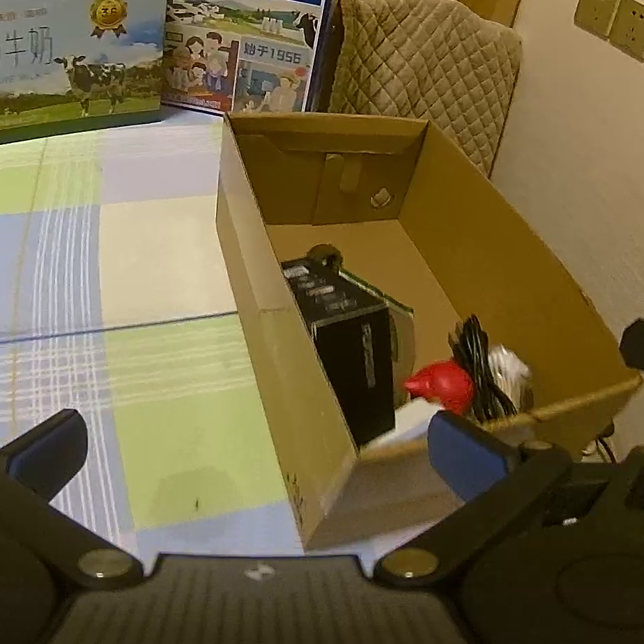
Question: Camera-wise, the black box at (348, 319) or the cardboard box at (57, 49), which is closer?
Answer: It's the black box.

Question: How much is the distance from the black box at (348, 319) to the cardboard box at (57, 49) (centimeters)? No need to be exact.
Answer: The distance is about 50 cm.

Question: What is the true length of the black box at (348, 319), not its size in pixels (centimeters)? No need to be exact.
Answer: Roughly 11 cm at its longest.

